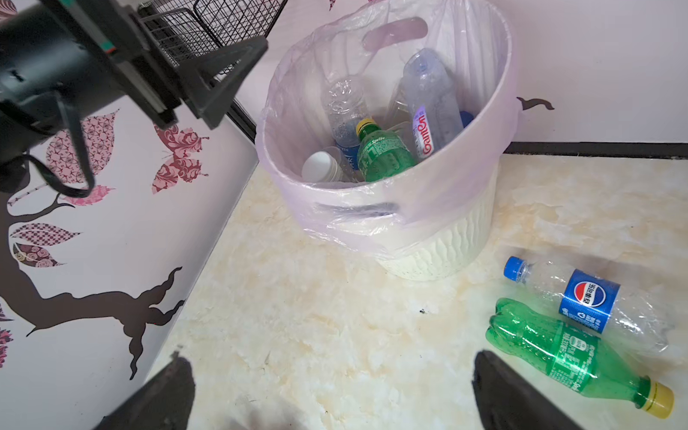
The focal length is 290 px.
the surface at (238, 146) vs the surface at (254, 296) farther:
the surface at (238, 146)
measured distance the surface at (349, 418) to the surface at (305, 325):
15.5 cm
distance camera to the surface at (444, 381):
41.2 cm
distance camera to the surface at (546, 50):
40.9 cm
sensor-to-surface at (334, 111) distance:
44.0 cm
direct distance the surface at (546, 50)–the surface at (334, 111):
30.8 cm
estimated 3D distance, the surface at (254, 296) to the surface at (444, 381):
38.5 cm
